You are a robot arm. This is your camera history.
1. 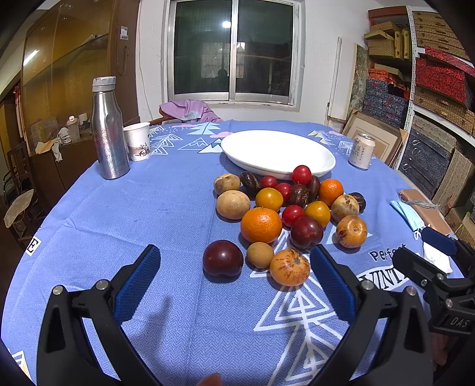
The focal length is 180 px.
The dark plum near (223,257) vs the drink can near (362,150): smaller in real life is the dark plum.
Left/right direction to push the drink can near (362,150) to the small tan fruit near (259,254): left.
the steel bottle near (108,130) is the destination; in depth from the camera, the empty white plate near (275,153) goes closer
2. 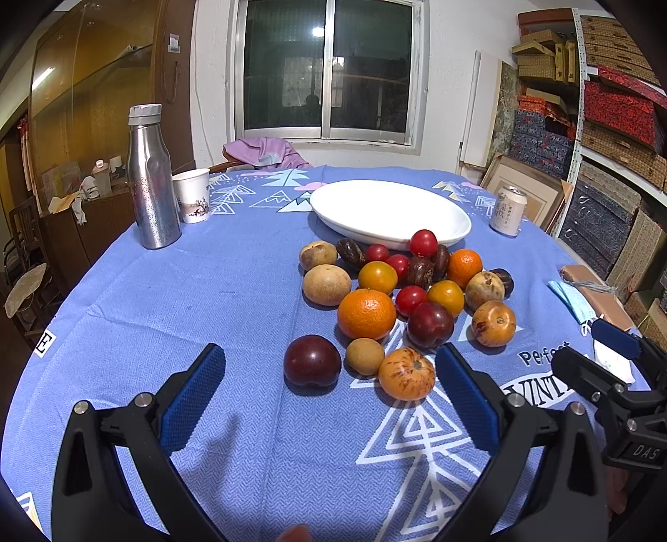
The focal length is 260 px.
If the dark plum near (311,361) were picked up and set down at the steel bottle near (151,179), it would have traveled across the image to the left.
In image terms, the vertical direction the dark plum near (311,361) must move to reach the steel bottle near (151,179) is up.
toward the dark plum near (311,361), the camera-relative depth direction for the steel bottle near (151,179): closer
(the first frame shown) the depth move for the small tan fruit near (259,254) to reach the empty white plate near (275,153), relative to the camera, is farther
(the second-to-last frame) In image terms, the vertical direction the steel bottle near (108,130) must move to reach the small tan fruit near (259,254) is down.
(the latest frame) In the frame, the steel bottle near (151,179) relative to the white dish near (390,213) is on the left.
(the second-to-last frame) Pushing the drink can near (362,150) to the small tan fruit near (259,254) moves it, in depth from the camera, closer
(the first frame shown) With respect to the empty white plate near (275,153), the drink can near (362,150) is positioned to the right in the frame.
